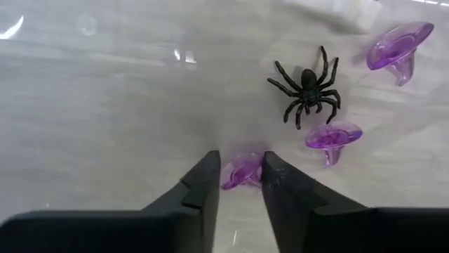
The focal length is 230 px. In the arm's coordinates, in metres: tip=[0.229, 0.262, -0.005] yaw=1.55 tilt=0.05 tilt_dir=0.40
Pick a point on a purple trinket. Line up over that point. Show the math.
Purple trinket: at (244, 171)
Where the gripper would land: (245, 164)
Offset right in the picture ≈ 0.000 m
Offset up in the picture ≈ -0.001 m
Picture right, in the arm's axes = (cos(yaw), sin(yaw)) = (cos(1.55), sin(1.55)) = (0.021, 1.000)
Picture up, in the arm's axes = (-sin(yaw), cos(yaw)) = (-1.000, 0.021)
Move = offset right × picture right + offset up × picture up = 0.000 × (0.021, 1.000) + (-0.001) × (-1.000, 0.021) = (0.001, 0.000) m
New position = tip + move = (0.229, 0.262) + (0.001, 0.000) = (0.230, 0.262) m
Length of the move = √(0.001² + 0.000²) = 0.001 m
Lined up before moving (within 0.02 m)? 0.001 < 0.02, so yes
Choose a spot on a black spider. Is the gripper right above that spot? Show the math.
Black spider: at (307, 88)
Where the gripper would land: (245, 164)
Offset right in the picture ≈ 0.024 m
Offset up in the picture ≈ 0.037 m
Picture right, in the arm's axes = (cos(yaw), sin(yaw)) = (cos(1.55), sin(1.55)) = (0.021, 1.000)
Picture up, in the arm's axes = (-sin(yaw), cos(yaw)) = (-1.000, 0.021)
Move = offset right × picture right + offset up × picture up = 0.024 × (0.021, 1.000) + 0.037 × (-1.000, 0.021) = (-0.036, 0.025) m
New position = tip + move = (0.229, 0.262) + (-0.036, 0.025) = (0.193, 0.287) m
Length of the move = √((-0.036)² + 0.025²) = 0.044 m
Lined up (within 0.02 m)? 0.044 ≥ 0.02, so no
